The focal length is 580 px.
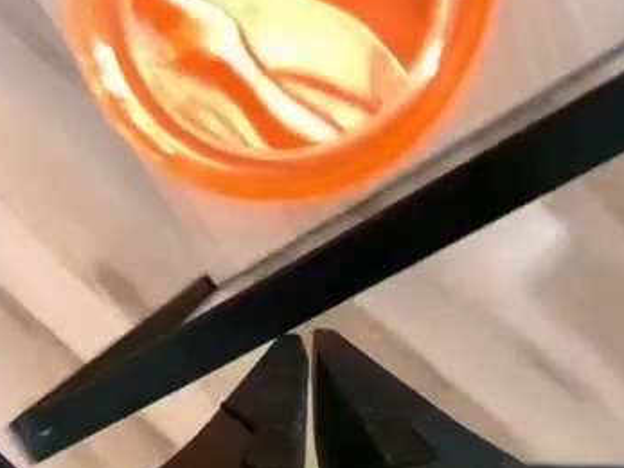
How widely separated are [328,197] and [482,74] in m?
0.086

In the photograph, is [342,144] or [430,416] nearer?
[430,416]

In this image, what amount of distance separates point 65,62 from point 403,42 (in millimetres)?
172

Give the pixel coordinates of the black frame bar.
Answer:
[419,222]

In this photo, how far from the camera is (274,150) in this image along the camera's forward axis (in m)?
0.276

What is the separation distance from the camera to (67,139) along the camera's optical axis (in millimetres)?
304

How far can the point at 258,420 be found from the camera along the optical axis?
2.70 inches

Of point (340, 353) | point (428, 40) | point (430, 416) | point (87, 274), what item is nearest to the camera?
point (430, 416)

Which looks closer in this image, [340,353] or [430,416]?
[430,416]

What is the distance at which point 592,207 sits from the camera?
0.890 ft

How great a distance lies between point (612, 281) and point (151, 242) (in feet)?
0.733

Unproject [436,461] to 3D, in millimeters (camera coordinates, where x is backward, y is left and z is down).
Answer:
(-61, -13, 24)

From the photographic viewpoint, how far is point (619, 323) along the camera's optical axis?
0.278 m

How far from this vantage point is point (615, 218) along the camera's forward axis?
271 mm

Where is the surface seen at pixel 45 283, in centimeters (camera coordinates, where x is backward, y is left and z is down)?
(-32.2, 15.4, 2.9)

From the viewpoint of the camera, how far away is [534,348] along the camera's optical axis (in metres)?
0.286

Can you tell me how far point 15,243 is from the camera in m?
0.320

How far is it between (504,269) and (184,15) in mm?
191
